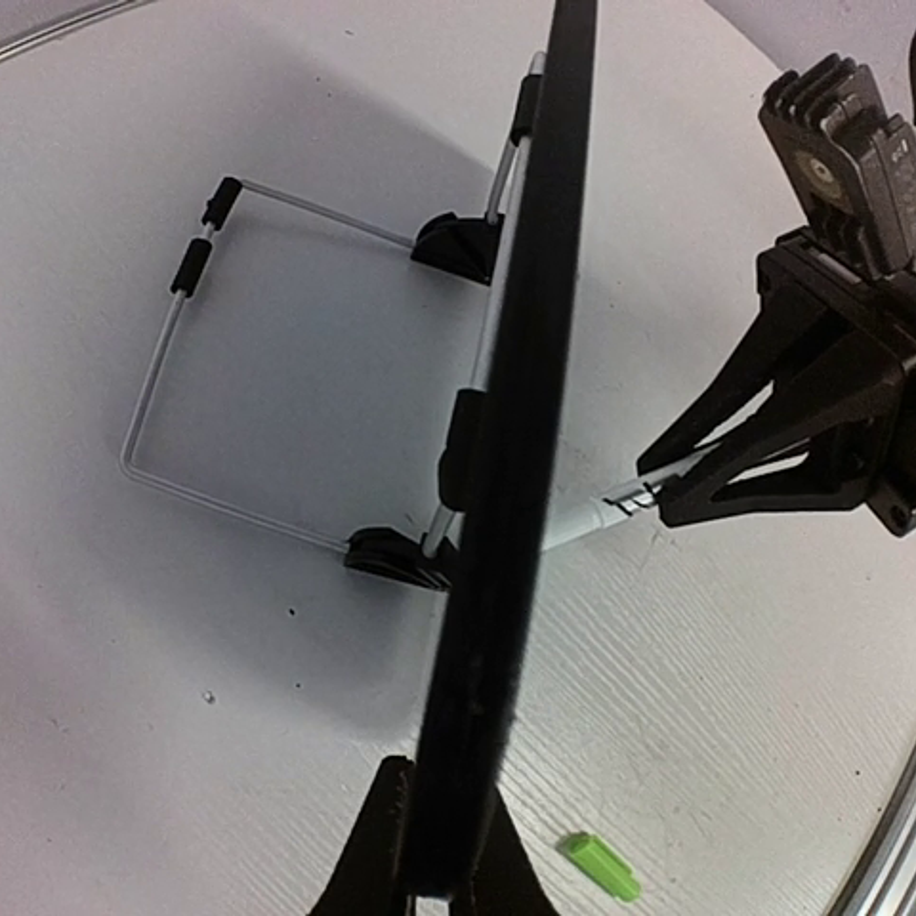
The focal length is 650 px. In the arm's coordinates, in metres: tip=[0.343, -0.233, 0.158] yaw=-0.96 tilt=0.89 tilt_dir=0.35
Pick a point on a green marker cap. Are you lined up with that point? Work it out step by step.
Green marker cap: at (602, 865)
Where the gripper would land, going straight down: (318, 734)
Error right in the image ~ 0.122 m
Error up in the image ~ -0.063 m
Image right, in the arm's axes = (cos(yaw), sin(yaw)) = (cos(-0.96), sin(-0.96)) = (0.574, -0.819)
Image up, in the arm's axes = (-sin(yaw), cos(yaw)) = (0.819, 0.574)
Move = error right * image right + error up * image up = 0.122 * (0.574, -0.819) + (-0.063) * (0.819, 0.574) = (0.018, -0.136) m
Goal = tip + move = (0.343, -0.233) + (0.018, -0.136) = (0.361, -0.369) m
Distance to move = sqrt(0.018**2 + (-0.136)**2) = 0.137 m
Lined up (within 0.02 m)? 0.137 >= 0.02, so no
